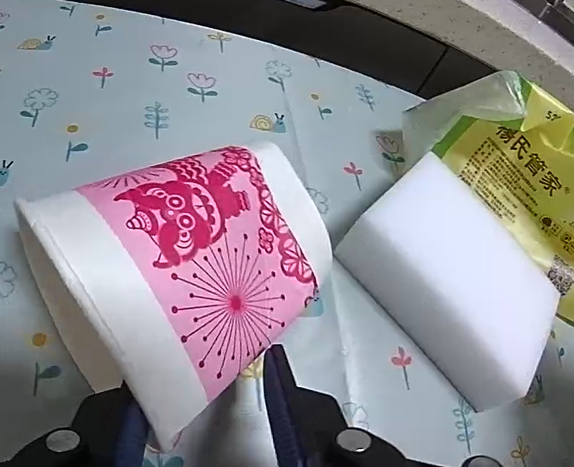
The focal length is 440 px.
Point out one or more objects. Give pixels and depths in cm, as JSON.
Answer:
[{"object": "cup", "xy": [177, 271], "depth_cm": 10.3}]

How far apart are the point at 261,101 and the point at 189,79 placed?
40 millimetres

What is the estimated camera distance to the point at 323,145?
224 millimetres

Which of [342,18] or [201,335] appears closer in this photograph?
[201,335]

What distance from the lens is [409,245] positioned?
0.535 ft

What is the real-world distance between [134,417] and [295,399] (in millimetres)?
36

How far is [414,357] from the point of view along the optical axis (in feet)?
0.570

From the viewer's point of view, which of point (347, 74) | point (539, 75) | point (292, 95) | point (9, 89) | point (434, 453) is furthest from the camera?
point (539, 75)

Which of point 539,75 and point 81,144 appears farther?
point 539,75

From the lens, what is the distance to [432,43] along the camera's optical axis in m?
0.319

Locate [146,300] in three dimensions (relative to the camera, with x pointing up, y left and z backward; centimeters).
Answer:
(-1.5, 3.2, -9.5)

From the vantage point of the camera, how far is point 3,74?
0.179 m

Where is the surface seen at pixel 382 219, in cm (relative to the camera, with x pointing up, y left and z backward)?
(0.5, -3.6, -16.5)

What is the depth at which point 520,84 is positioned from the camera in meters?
0.179

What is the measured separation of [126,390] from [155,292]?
0.95 inches

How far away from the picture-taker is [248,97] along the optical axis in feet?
0.738

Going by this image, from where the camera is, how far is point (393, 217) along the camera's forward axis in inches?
6.58

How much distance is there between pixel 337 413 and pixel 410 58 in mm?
314
